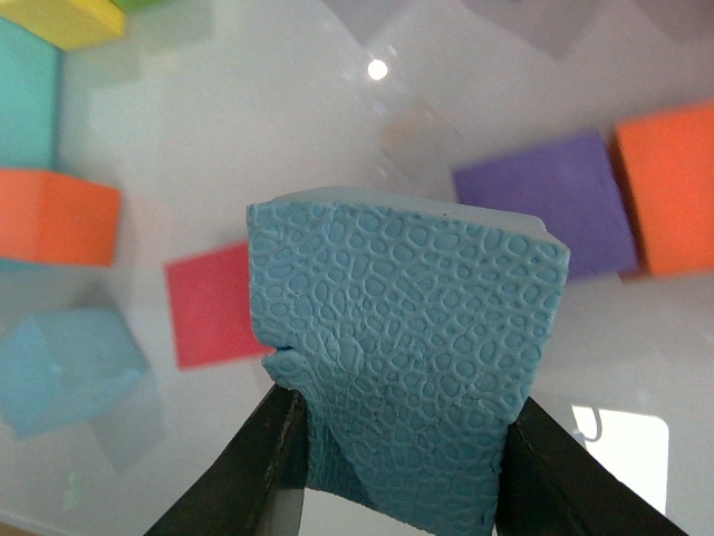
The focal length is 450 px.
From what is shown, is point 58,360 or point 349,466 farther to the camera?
point 58,360

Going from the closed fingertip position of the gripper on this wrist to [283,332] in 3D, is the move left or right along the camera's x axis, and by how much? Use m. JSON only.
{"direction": "left", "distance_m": 0.022}

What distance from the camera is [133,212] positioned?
0.33 m

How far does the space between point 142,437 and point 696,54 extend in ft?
1.32

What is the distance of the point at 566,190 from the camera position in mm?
175

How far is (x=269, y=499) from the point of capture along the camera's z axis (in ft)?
0.20

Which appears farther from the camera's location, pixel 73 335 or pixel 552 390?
pixel 73 335

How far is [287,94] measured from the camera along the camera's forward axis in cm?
29.4

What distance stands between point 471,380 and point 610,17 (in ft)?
0.80

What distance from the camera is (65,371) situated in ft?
0.87

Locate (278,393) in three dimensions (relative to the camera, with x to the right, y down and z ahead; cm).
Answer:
(-1.5, 2.3, 8.3)

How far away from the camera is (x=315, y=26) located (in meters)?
0.29

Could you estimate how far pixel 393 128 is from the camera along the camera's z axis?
26.7 centimetres

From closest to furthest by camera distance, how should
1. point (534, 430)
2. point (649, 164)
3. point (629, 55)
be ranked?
point (534, 430), point (649, 164), point (629, 55)

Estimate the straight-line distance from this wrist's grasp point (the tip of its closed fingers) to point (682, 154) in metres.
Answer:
0.14

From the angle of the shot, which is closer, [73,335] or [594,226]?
[594,226]

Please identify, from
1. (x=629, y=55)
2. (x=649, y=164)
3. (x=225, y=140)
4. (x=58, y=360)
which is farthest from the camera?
(x=225, y=140)

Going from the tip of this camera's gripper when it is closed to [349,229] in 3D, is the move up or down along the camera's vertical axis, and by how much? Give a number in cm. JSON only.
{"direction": "up", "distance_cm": 3.0}

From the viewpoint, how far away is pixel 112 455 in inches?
12.72

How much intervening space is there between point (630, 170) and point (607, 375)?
10.7cm

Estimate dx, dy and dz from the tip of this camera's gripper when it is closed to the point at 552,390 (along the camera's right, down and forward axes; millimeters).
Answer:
(93, 38, 128)

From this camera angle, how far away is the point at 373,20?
27.8 cm

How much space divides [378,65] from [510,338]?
24.4 cm

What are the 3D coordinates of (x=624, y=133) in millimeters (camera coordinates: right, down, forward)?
(102, -54, 169)

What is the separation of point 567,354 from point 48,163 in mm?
398

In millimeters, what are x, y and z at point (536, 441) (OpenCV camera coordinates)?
(29, 28, 73)

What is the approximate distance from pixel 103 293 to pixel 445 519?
32.6 centimetres
